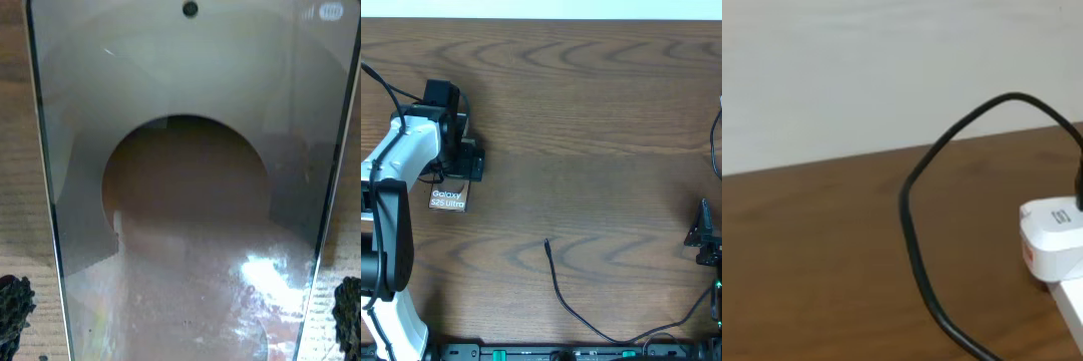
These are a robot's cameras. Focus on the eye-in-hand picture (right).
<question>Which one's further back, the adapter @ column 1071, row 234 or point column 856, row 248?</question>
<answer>point column 856, row 248</answer>
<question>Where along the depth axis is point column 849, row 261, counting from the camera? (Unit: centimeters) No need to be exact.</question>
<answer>around 44 centimeters</answer>
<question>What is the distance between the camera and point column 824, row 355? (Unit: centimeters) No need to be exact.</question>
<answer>around 34 centimeters</answer>
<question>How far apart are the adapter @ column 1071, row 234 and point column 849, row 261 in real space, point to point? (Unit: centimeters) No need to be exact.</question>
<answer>around 18 centimeters</answer>
